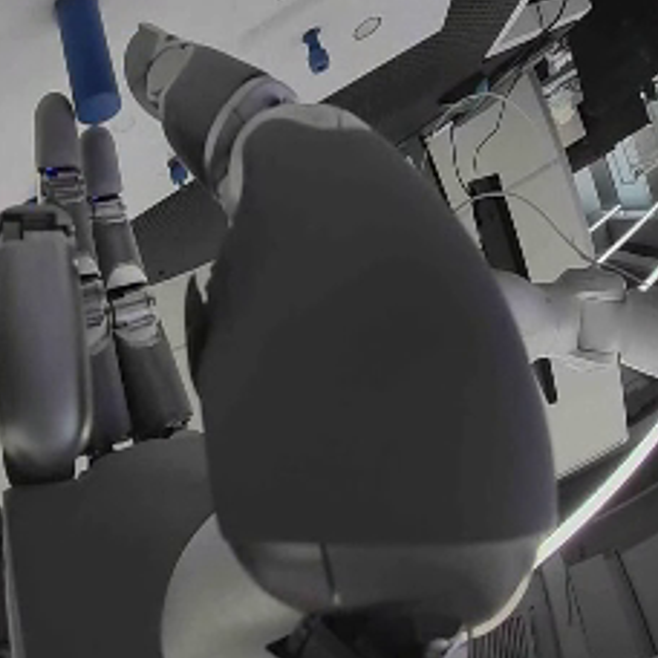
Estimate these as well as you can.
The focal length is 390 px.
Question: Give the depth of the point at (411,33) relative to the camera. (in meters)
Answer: 0.290 m

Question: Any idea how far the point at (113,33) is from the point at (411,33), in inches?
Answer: 10.0 in

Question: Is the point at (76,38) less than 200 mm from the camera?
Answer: Yes

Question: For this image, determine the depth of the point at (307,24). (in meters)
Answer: 0.200 m

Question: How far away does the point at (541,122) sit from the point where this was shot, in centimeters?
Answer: 130.5 cm

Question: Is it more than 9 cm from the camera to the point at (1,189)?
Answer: Yes

